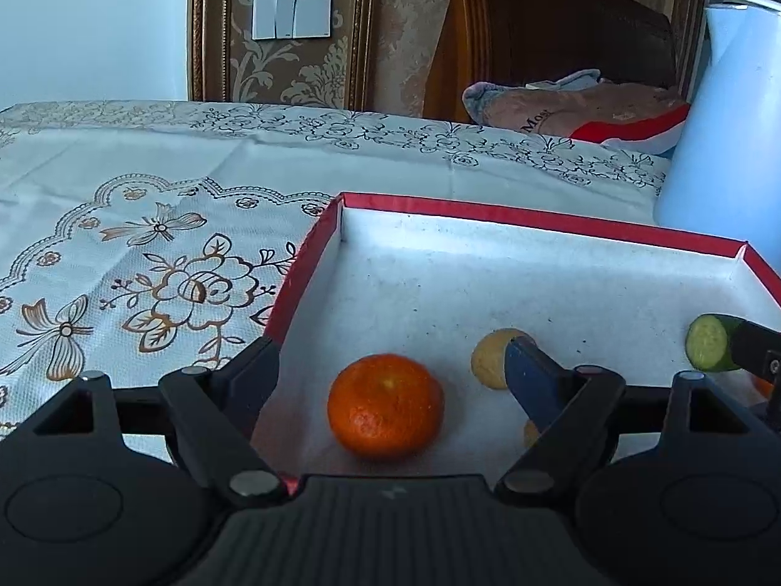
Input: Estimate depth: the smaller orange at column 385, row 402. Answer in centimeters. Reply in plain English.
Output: Looking through the camera, the smaller orange at column 385, row 402 is about 15.7 centimeters away.
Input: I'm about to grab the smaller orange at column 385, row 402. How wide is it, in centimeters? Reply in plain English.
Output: A grasp on the smaller orange at column 385, row 402 requires a jaw opening of about 4.2 centimeters.
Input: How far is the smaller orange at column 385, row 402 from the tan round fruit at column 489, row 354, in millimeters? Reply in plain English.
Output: Measured in 3D, the distance from the smaller orange at column 385, row 402 to the tan round fruit at column 489, row 354 is 61 millimeters.
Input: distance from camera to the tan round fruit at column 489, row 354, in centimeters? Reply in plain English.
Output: The estimated depth of the tan round fruit at column 489, row 354 from the camera is 19.7 centimeters.
